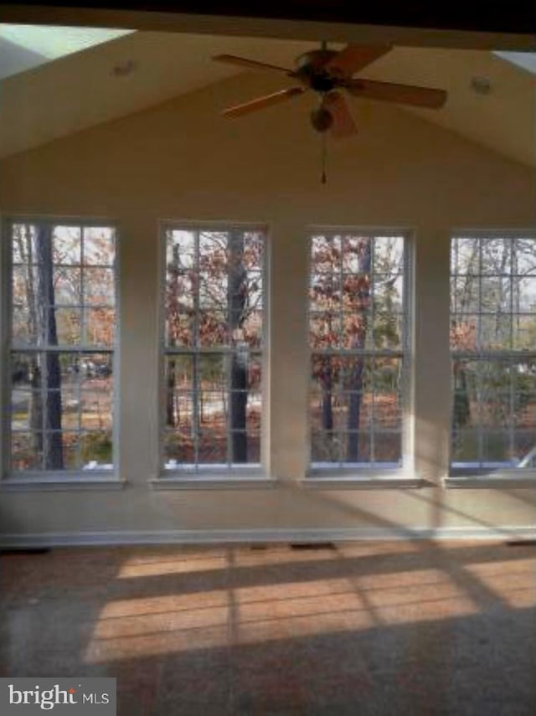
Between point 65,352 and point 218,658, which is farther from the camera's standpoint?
point 65,352

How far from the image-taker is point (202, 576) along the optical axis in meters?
4.33

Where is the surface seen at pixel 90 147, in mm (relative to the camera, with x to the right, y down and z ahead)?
(-1307, -1552, 4961)

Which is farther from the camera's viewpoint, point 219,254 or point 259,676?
point 219,254

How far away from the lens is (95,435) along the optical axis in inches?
202

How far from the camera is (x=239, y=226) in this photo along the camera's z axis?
5.16 m

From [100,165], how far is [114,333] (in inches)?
49.2

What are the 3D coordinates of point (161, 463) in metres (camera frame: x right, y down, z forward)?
(-0.81, 0.80, 5.11)

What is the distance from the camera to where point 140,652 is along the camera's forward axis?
127 inches

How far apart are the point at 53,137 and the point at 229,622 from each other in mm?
3540

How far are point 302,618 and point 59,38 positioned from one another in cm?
341

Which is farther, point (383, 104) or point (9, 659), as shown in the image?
point (383, 104)

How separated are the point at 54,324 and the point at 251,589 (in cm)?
246

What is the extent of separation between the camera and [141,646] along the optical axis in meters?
3.29

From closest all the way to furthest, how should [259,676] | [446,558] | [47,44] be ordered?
[259,676]
[47,44]
[446,558]

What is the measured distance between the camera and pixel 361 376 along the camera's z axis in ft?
17.4

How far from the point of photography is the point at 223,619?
3.64 metres

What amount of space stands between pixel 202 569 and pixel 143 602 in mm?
662

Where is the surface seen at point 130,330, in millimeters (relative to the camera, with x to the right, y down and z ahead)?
(-1033, -207, 5039)

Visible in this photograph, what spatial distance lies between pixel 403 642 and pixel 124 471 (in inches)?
98.6

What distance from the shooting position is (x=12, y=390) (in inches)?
198

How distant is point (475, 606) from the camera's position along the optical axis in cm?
385

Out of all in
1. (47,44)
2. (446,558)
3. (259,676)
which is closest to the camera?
(259,676)
